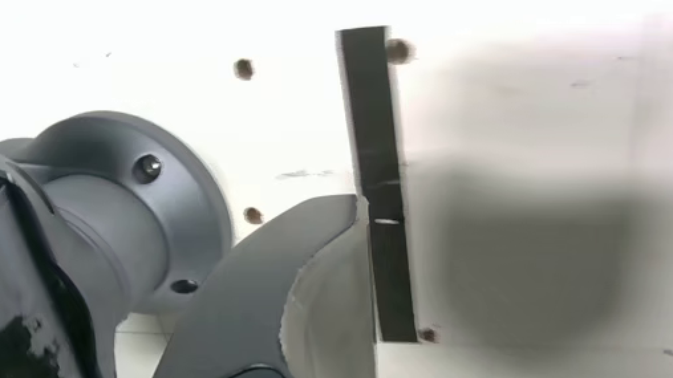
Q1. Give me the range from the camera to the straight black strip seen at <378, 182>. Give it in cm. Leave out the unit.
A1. 22.5

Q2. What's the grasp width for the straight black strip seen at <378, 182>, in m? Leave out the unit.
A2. 0.019

